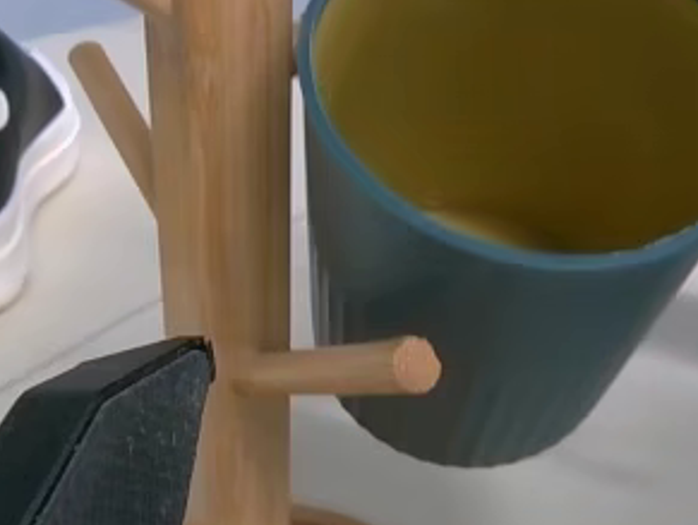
- The point at 483,274 and the point at 22,73: how much farther off is the second one?
- 13.0 inches.
- farther from camera: the point at 670,478 or the point at 195,166?
- The point at 670,478.
- Pick the nearer of the point at 603,360 and the point at 39,255.
- The point at 603,360.
- What's the distance to the point at 608,360 from the camera position?
- 7.4 inches.
